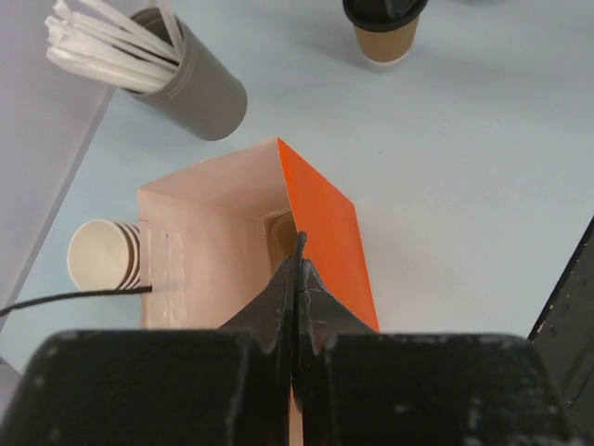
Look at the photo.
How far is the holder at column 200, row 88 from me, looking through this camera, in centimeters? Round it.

43

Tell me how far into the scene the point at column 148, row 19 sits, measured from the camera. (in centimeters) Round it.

42

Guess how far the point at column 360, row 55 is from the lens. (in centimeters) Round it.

49

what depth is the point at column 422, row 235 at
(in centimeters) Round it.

45

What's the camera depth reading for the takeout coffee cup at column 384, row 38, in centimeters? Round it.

39

